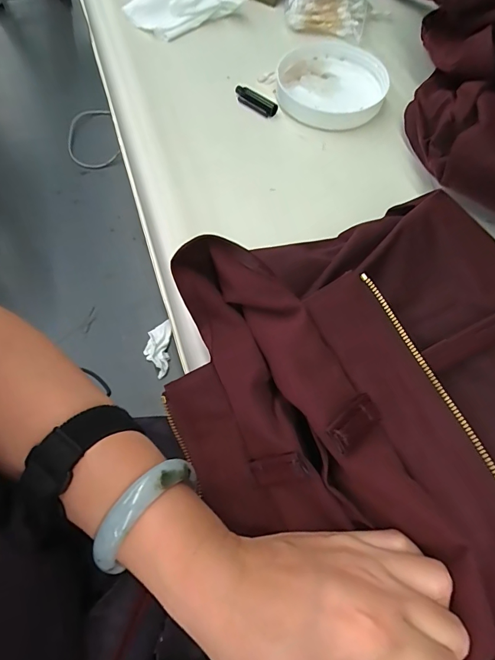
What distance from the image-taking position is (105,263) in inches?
47.95

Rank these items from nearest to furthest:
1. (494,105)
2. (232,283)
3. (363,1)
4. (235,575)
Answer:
(235,575), (232,283), (494,105), (363,1)

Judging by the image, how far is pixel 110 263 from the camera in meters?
1.215

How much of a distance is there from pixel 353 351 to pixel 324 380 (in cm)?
2.8

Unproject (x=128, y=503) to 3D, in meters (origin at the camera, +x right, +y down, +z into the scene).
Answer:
(-0.059, 0.086, 0.198)

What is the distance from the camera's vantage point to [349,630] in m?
0.161

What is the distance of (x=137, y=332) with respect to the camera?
3.781 ft

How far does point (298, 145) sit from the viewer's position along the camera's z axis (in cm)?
38.4

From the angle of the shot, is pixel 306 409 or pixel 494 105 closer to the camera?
pixel 306 409

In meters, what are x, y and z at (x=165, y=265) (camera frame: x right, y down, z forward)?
(-0.096, -0.075, 0.464)

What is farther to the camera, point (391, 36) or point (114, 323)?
point (114, 323)

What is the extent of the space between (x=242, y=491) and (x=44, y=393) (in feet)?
0.414

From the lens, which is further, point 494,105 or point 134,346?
point 134,346

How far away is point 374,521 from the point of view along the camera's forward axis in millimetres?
215

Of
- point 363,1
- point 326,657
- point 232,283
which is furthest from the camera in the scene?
point 363,1

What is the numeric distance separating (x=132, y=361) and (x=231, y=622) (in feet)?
3.212

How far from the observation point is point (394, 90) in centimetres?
40.5

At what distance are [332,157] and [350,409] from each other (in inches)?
10.76

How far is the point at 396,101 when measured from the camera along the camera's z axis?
1.323 ft

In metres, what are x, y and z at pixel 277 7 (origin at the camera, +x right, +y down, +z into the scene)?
(0.036, -0.384, 0.473)

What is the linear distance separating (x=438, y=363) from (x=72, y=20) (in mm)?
2165

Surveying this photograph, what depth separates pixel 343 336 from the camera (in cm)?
22.5

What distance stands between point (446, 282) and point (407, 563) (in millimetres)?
168
